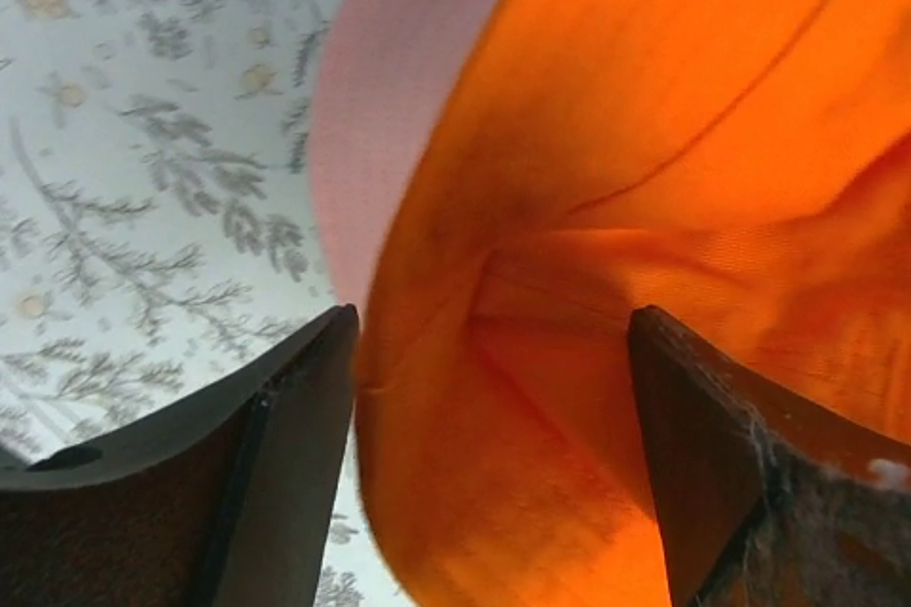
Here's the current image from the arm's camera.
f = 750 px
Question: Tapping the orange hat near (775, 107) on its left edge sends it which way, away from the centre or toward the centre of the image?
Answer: away from the centre

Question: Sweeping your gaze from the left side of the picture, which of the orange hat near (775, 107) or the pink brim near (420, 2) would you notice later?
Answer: the orange hat

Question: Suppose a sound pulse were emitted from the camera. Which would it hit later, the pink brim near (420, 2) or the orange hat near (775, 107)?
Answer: the pink brim

